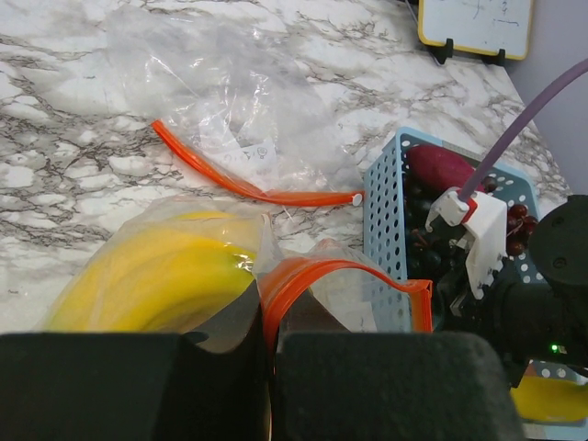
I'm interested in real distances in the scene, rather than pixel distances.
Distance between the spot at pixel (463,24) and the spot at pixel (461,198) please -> 53.2 centimetres
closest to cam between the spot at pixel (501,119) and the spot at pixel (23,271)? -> The spot at pixel (23,271)
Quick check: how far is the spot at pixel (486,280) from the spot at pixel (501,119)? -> 49.6 centimetres
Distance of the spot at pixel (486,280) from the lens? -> 27.0 centimetres
